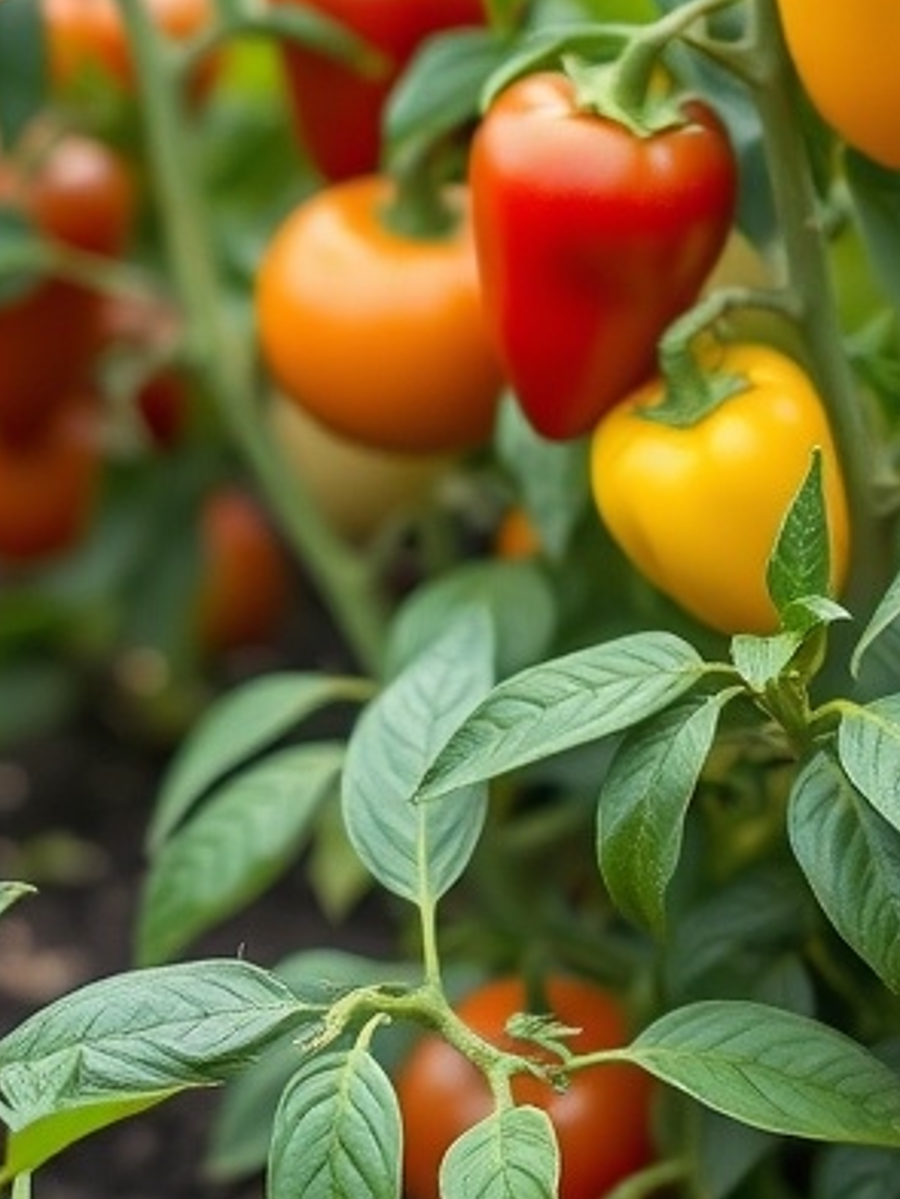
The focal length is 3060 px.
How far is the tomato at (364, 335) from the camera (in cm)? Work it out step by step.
Endpoints: (380, 176), (380, 454)
True size ≈ 11.3 cm
Size in pixels = 454 − 176 = 278 px
Distance = focal length × true size ÷ size in pixels = 3060 × 11.3 ÷ 278 = 124.4 cm
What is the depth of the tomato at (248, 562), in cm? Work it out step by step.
Endpoints: (234, 490), (228, 651)
True size ≈ 9.5 cm
Size in pixels = √((234 − 228)² + (651 − 490)²) = 161 px
Distance = focal length × true size ÷ size in pixels = 3060 × 9.5 ÷ 161 = 180.6 cm
